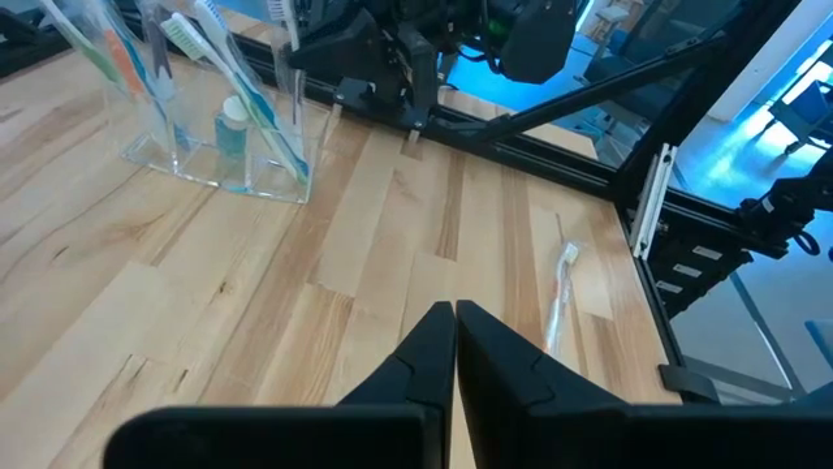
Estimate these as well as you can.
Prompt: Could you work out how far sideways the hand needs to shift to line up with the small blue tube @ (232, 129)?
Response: It comes to 17.5 cm to the left.

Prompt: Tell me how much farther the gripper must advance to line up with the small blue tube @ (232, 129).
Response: Looks like 28.0 cm.

